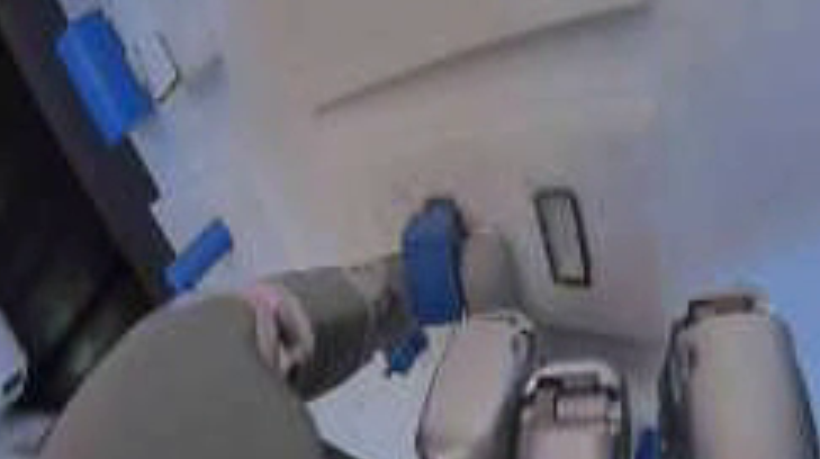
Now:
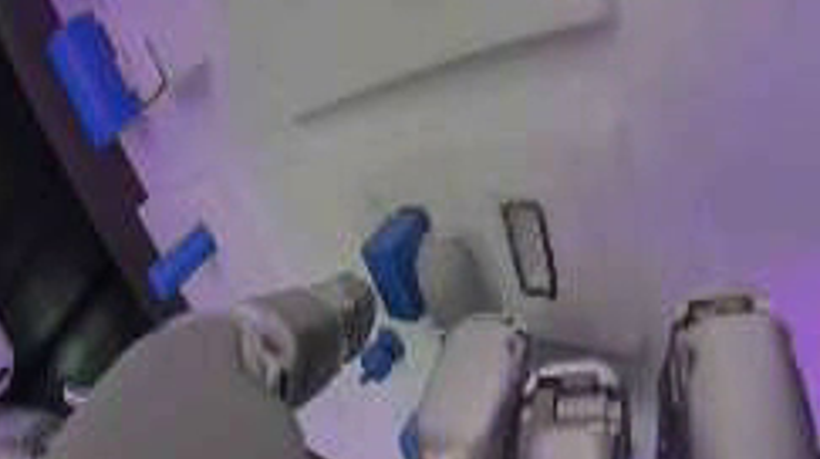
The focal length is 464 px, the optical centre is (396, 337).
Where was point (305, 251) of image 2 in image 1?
[326, 244]
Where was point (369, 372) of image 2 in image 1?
[393, 366]
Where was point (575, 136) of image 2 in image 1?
[610, 123]
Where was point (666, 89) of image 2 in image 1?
[702, 75]
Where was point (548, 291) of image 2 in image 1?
[581, 280]
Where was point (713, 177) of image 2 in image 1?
[749, 164]
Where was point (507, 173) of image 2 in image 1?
[539, 162]
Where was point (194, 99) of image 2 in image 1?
[208, 93]
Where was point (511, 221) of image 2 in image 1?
[543, 209]
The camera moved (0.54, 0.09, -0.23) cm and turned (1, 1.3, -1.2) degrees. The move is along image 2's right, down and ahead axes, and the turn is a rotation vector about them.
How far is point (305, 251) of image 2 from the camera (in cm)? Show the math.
In image 1: (326, 244)
Lens distortion: too large to triangulate
Depth ≈ 19.7 cm
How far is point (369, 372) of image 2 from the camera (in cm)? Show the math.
In image 1: (393, 366)
Lens distortion: small
With the camera's turn undone = (393, 366) rotated by (-1, -1.3, 1.2) degrees = (382, 374)
Shift in x = 382 - 369 = 13 px
Pixels from centre = 382 - 396 = -14 px
Depth = (focal length * move right - pixels from centre * move ahead) / shift = (464 * 0.54 - (-14) * (-0.23)) / 13 = (250.56 - 3.22) / 13 = 247.34 / 13 = 19.0 cm
